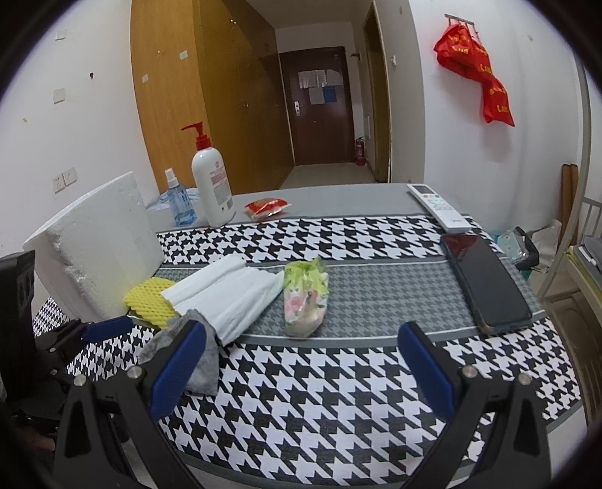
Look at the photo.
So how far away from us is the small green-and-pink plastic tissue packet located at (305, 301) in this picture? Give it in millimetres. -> Maybe 196 mm.
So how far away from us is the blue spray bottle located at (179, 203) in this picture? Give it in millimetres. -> Maybe 429 mm.
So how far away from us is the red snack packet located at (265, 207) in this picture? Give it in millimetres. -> Maybe 394 mm.
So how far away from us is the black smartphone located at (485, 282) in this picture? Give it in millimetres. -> Maybe 195 mm.
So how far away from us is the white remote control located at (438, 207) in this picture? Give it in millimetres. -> Maybe 327 mm.
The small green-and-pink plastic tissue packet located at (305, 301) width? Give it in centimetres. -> I'd estimate 3.9 cm.
